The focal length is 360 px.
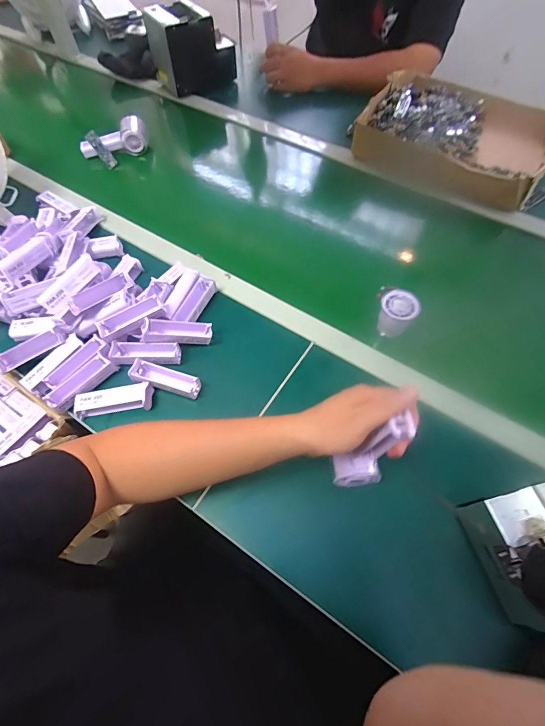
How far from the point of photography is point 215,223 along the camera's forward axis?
2245 mm

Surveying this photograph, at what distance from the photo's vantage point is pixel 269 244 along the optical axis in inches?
90.20

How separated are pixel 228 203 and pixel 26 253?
1.784m

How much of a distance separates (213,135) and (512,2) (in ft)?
4.574

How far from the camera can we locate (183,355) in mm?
561

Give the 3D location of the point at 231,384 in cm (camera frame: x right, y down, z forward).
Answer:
(-6.2, 3.3, 53.9)

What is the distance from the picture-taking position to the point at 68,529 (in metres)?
0.353

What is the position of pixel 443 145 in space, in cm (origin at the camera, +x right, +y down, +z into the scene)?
(36.2, -46.1, 76.1)

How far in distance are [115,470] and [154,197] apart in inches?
81.76

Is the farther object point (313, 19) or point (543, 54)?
point (543, 54)

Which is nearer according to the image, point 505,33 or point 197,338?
point 197,338

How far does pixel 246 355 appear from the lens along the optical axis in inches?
22.05

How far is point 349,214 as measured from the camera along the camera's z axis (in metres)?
2.419

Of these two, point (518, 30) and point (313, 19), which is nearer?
point (313, 19)

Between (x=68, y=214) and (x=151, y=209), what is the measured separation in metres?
1.599

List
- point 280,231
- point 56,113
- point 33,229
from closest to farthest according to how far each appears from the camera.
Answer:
1. point 33,229
2. point 56,113
3. point 280,231

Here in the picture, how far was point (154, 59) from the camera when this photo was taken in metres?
0.933

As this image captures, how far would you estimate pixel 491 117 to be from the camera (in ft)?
2.756

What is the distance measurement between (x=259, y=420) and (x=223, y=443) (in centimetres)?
4.6

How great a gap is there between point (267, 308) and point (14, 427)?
19.24 inches

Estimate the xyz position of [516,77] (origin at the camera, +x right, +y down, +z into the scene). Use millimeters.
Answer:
(1054, -1236, 1551)

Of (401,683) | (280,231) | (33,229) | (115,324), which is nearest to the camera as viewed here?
(401,683)

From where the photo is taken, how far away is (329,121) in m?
0.934
